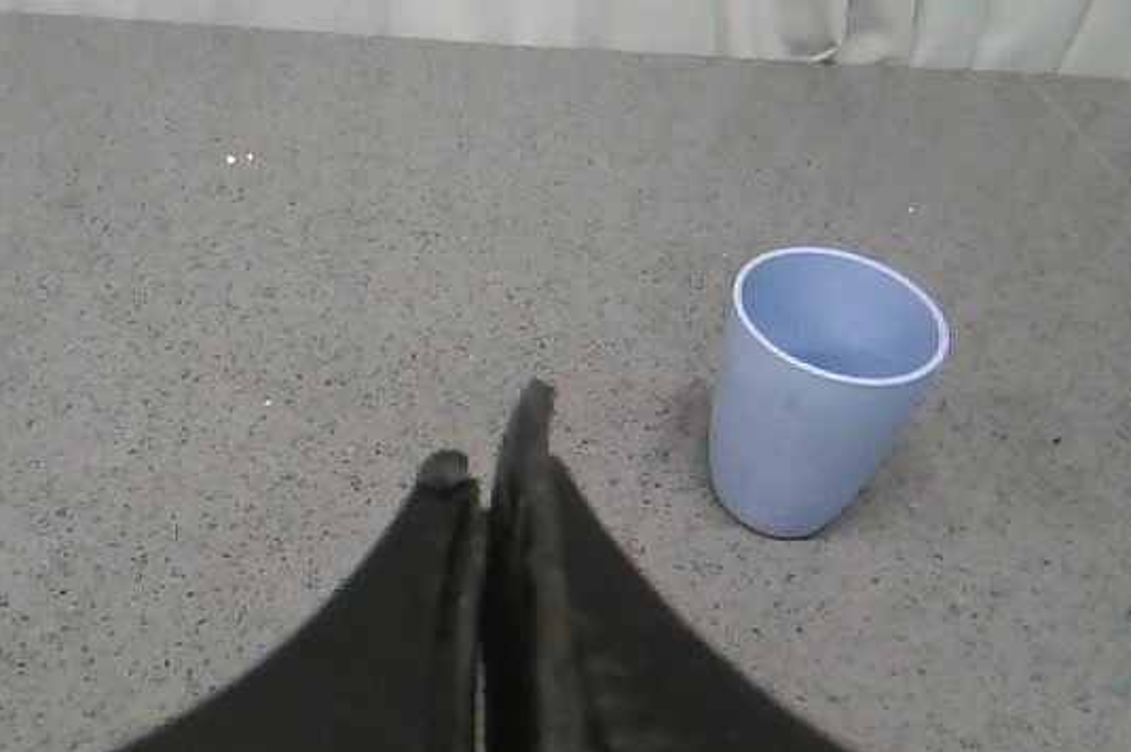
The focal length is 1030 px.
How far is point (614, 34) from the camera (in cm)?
77.4
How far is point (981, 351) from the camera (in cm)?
54.0
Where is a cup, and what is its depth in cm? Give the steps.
Location: (833, 343)
Edges: (727, 510), (874, 261)
Size in pixels = √((874 - 727)² + (510 - 261)²) = 289 px
True size ≈ 11.9 cm
Distance from the camera = focal length · true size / size in pixels = 1030 · 11.9 / 289 = 42.4 cm
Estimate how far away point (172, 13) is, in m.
0.75
